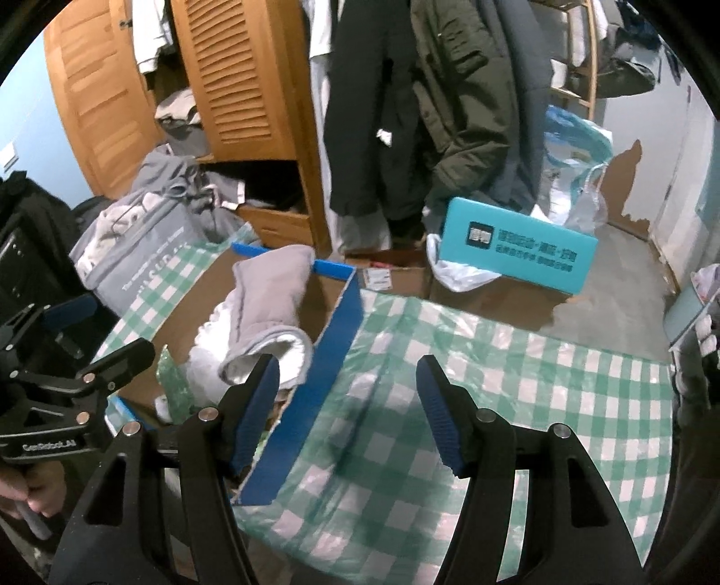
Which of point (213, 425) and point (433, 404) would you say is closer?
point (213, 425)

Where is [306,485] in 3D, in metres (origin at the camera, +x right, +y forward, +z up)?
(-0.050, 0.266, -0.229)

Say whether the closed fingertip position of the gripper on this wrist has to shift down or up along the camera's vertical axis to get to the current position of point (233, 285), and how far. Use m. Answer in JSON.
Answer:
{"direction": "up", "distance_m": 0.046}

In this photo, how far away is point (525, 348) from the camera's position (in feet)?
1.128

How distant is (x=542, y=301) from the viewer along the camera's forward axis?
1.780 ft

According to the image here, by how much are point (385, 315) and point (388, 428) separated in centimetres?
17.0

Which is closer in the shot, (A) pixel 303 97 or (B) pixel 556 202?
(B) pixel 556 202

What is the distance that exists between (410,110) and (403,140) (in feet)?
0.227

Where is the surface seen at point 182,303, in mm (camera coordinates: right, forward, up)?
(-240, 350, -18)

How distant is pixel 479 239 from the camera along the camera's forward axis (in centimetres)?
50.0

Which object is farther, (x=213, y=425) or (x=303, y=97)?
(x=303, y=97)

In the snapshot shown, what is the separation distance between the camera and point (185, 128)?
840 millimetres

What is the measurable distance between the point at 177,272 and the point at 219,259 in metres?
0.247

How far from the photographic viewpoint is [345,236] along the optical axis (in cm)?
84.7

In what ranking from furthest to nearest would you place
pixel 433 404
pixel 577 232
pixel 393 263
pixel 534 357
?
1. pixel 393 263
2. pixel 577 232
3. pixel 534 357
4. pixel 433 404

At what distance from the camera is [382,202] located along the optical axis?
24.94 inches

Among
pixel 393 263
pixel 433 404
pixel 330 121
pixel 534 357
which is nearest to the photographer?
pixel 433 404

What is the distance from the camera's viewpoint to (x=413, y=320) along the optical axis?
1.291ft

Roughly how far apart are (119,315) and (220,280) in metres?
0.394

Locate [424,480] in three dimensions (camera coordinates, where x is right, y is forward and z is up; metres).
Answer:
(0.089, 0.263, -0.223)

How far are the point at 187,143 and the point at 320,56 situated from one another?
30.40 inches

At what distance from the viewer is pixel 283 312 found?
24.3cm

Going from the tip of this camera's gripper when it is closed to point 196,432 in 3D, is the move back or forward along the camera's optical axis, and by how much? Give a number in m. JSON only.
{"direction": "back", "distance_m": 0.066}

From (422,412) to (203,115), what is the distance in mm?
1025

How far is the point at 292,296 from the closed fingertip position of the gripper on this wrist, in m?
0.144

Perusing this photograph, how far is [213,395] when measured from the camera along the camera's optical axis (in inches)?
10.50

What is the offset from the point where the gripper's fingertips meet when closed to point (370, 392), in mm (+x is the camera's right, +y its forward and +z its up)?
(26, 204, -92)
